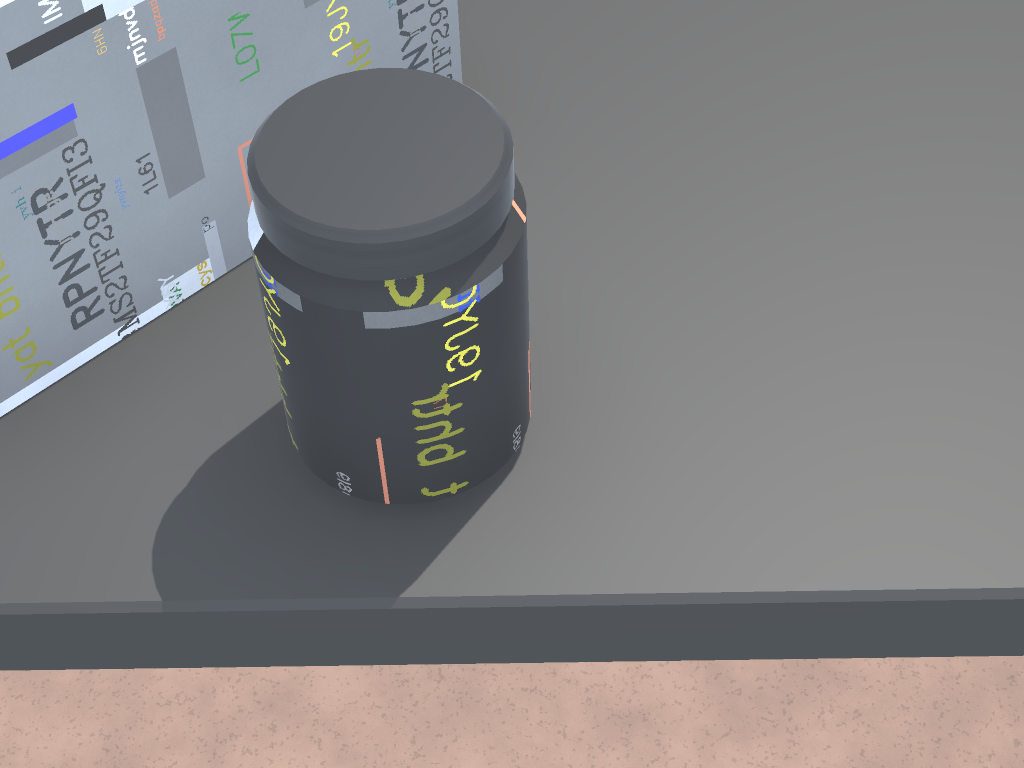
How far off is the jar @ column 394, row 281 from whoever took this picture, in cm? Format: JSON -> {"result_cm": 33.9}
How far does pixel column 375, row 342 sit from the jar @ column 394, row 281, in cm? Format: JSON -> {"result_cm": 1.6}
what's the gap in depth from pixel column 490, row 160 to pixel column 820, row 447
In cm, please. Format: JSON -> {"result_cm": 6.7}
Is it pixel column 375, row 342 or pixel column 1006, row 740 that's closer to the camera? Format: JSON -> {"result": "pixel column 375, row 342"}
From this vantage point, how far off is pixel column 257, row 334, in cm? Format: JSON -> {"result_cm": 44.0}
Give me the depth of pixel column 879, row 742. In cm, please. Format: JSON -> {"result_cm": 113.0}
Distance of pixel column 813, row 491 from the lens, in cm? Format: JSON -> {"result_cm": 39.8}
